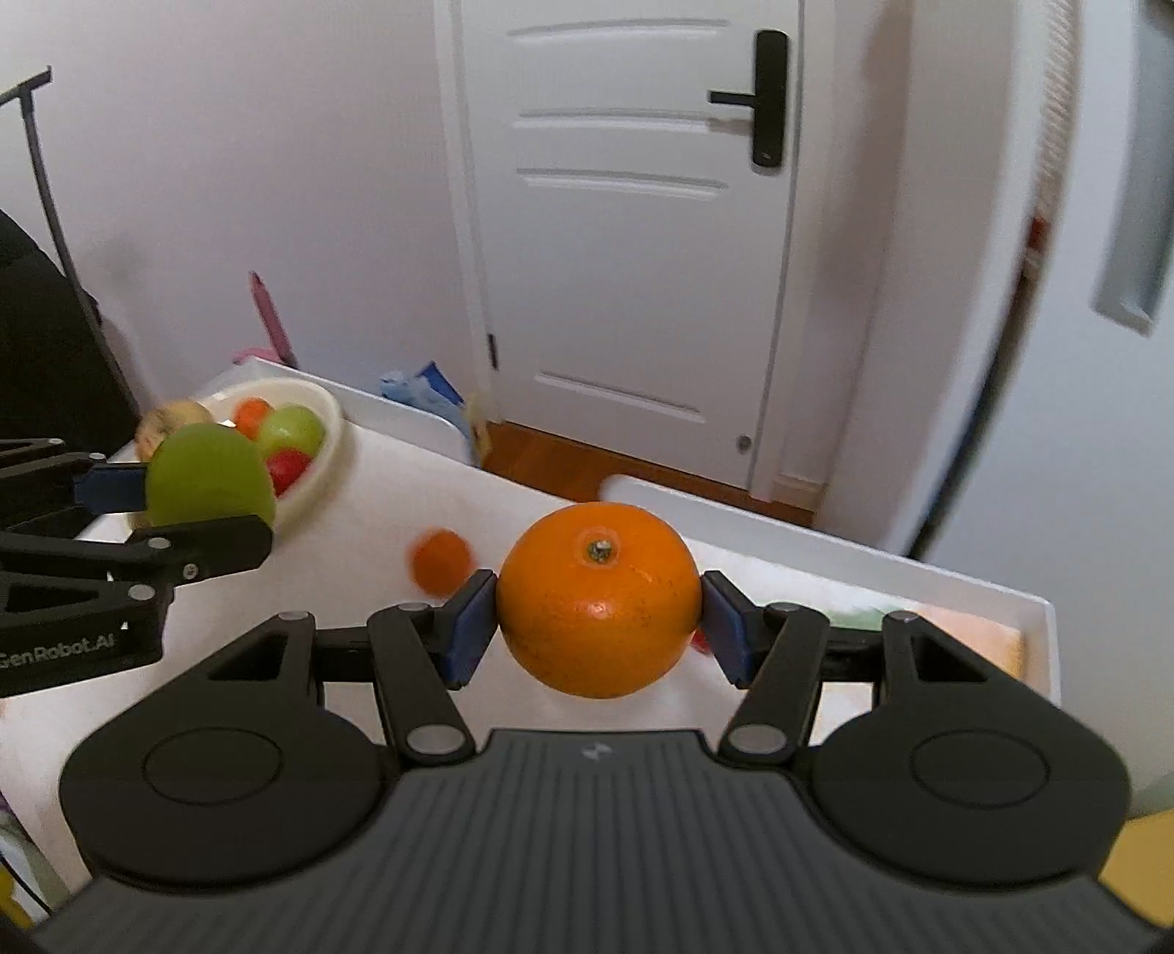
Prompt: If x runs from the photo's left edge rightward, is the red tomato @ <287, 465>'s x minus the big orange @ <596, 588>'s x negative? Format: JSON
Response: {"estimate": "yes"}

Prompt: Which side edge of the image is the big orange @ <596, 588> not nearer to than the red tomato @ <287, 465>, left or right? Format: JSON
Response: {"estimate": "left"}

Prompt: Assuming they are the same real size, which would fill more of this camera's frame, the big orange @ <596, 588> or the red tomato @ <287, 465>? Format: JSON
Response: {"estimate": "the big orange"}

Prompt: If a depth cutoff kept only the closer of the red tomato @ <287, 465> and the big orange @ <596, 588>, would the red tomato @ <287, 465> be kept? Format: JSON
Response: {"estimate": "no"}

